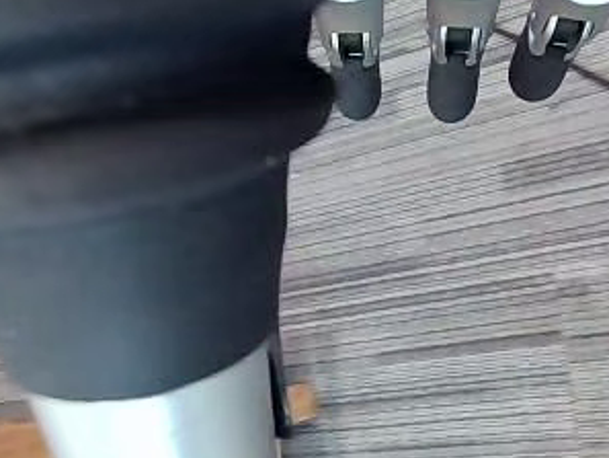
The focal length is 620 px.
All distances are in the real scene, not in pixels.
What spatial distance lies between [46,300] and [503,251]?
59.1cm

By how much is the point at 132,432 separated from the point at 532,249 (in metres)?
0.578

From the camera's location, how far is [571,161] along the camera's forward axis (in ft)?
1.900

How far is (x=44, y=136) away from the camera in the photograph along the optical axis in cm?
4.8

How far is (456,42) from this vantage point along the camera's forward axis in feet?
0.510

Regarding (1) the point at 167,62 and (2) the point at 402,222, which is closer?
(1) the point at 167,62

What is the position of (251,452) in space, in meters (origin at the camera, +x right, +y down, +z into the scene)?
(-0.006, 0.026, 0.071)

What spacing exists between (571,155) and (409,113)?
0.179m

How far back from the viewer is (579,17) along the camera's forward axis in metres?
0.133

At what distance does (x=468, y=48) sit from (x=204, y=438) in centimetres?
12.8

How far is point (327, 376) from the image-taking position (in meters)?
0.689

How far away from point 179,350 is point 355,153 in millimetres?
656

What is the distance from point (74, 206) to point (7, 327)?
16 mm

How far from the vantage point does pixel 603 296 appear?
0.547m

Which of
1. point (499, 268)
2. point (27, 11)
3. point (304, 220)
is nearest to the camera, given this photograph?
point (27, 11)

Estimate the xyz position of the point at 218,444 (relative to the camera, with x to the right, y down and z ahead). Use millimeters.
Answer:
(-9, 23, 67)

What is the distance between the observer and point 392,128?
26.85 inches

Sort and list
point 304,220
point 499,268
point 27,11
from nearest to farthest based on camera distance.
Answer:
1. point 27,11
2. point 499,268
3. point 304,220

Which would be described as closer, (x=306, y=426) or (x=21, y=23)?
(x=21, y=23)

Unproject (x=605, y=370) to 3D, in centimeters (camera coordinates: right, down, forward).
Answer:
(27.9, 13.0, 53.9)

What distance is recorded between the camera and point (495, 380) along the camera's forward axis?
0.589m

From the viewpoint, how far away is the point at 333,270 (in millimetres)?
700
